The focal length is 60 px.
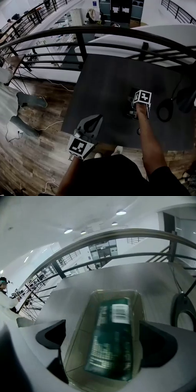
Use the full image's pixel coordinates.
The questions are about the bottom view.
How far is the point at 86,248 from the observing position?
6.725 meters

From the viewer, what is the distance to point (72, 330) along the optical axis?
23.6 cm

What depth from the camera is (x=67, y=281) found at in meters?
0.614

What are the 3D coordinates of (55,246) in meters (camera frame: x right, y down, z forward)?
(-4.093, -4.401, 4.193)

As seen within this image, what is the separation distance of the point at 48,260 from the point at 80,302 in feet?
2.287

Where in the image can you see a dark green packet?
(112, 336)

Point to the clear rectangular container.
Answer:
(76, 330)

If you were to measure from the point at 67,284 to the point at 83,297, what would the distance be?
31.6 centimetres

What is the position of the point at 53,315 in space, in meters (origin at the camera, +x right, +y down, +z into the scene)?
(-0.283, 0.138, 0.329)

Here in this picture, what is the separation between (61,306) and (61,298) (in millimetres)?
85

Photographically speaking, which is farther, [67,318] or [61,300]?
[61,300]

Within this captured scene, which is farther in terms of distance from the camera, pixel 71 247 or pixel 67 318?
pixel 71 247

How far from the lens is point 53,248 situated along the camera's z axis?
4.200 m

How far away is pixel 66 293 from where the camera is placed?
0.453 metres

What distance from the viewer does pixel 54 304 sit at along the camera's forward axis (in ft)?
1.311

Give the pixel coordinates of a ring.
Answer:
[184, 308]

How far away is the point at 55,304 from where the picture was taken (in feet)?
1.317

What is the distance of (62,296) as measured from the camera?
0.439 m

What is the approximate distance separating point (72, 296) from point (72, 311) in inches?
5.02
